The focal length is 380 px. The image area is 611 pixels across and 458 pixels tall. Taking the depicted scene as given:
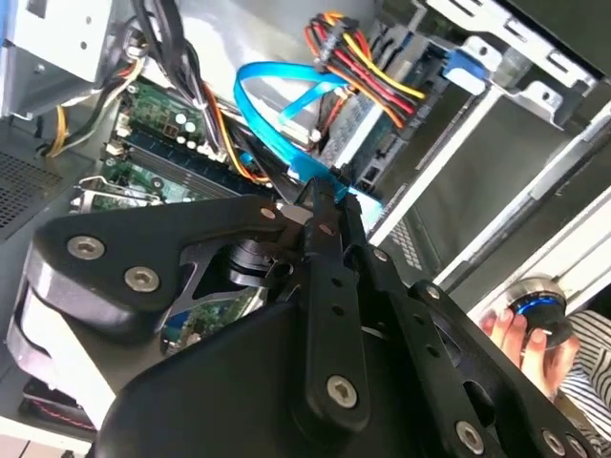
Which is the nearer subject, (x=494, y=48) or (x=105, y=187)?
(x=494, y=48)

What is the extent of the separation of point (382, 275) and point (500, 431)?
0.05 meters

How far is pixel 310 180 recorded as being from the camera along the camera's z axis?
153mm

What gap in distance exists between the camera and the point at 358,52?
15.8 centimetres

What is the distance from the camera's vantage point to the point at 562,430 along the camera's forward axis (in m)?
0.08

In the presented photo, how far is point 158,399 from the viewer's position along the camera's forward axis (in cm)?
5.5

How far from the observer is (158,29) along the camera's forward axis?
0.20m

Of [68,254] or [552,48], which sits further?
[552,48]

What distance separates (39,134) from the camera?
0.33m

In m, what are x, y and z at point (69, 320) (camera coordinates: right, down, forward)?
(-0.041, 0.016, 0.066)

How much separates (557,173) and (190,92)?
0.700 ft

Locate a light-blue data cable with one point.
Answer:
(285, 115)

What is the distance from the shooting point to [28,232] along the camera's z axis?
0.27 metres

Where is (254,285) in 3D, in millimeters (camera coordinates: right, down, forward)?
(-14, 17, 108)

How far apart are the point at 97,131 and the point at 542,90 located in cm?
32.8

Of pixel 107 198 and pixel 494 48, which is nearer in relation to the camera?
pixel 494 48

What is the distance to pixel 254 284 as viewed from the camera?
4.25 inches

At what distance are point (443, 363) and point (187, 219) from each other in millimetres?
67
